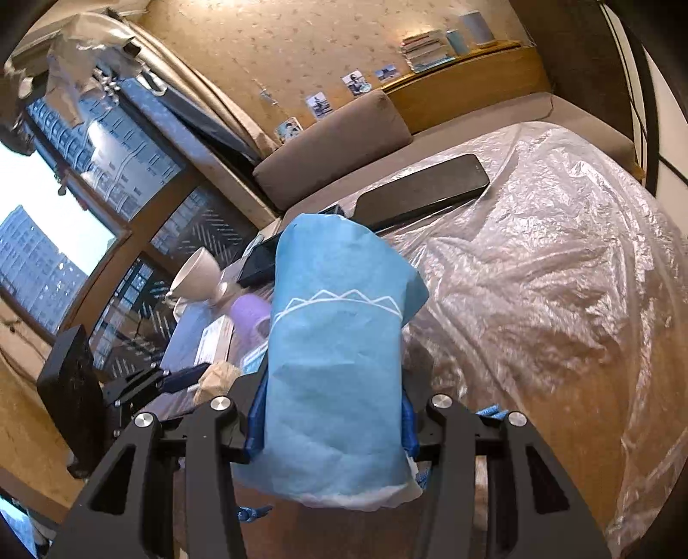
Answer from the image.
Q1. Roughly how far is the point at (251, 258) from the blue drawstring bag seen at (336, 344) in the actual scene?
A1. 30.0 centimeters

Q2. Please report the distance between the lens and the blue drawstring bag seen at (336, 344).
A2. 7.8 centimeters

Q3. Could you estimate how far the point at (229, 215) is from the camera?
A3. 164.7 centimeters

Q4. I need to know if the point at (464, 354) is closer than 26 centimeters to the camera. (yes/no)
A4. Yes

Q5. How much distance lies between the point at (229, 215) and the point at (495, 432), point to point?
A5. 183.1 centimeters

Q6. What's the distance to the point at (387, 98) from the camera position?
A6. 105.6 centimeters

